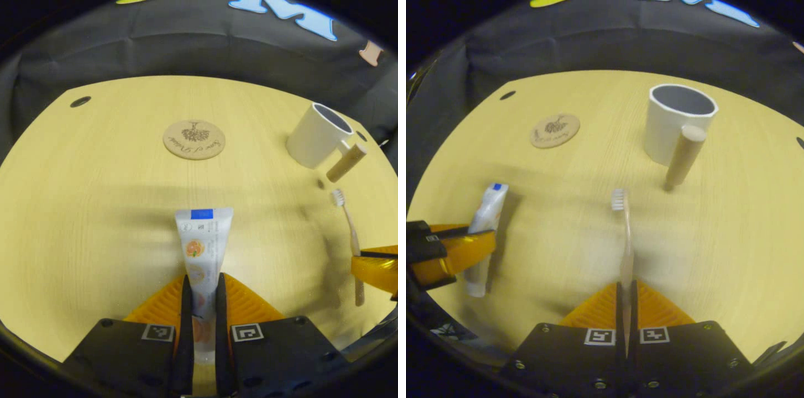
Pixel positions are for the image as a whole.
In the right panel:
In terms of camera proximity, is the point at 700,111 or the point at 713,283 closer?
the point at 713,283

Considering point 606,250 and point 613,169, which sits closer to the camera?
point 606,250

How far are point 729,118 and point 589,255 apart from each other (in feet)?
1.25

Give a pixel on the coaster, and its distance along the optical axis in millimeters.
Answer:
(554, 130), 280 millimeters

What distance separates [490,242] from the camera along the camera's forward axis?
167mm

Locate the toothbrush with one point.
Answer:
[628, 259]

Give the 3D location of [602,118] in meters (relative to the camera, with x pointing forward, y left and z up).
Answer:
(0.285, 0.009, 0.160)

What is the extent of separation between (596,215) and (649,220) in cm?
6.3

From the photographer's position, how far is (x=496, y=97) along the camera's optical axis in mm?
408

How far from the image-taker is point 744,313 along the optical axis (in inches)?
4.98

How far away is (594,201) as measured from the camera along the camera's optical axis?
21.9 centimetres

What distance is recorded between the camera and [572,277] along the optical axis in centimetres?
18.2

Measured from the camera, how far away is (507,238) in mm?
209

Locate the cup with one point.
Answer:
[676, 130]

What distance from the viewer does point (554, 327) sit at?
0.217 ft

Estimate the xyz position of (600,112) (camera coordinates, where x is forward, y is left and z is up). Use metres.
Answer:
(0.294, 0.012, 0.182)

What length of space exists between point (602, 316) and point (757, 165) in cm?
32.3

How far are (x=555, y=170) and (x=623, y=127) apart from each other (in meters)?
0.13

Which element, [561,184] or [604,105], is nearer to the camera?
[561,184]

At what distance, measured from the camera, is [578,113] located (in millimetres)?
299
